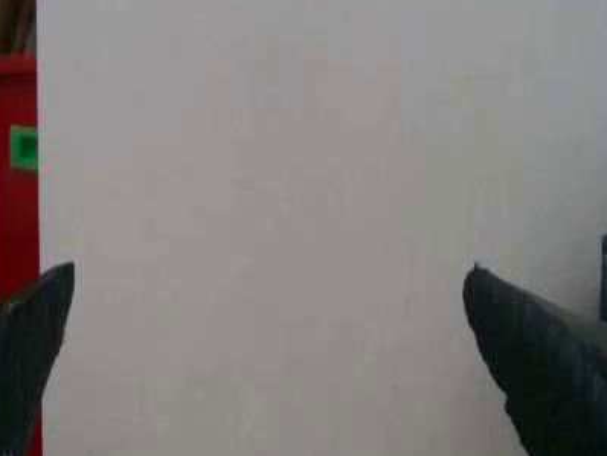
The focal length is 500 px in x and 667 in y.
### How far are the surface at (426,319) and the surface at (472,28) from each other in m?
0.170

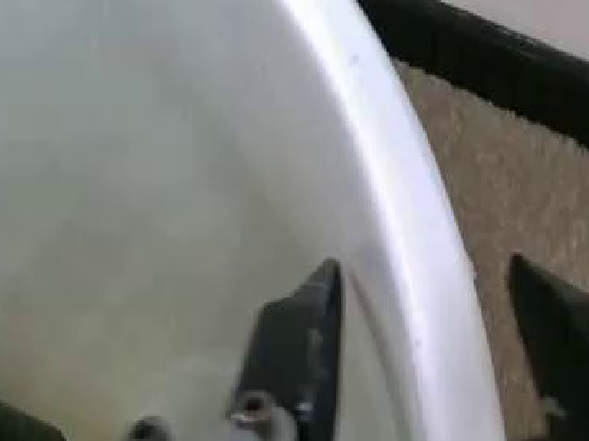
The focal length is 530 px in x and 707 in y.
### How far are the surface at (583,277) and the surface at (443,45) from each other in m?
0.154

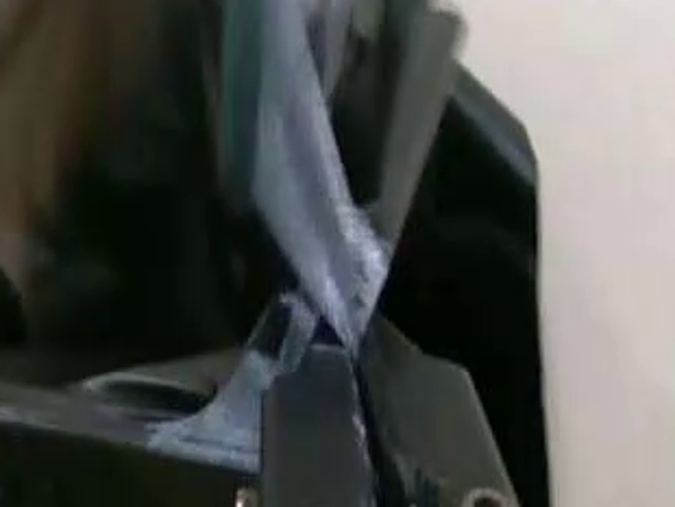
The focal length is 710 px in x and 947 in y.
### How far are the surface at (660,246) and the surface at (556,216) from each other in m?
0.056

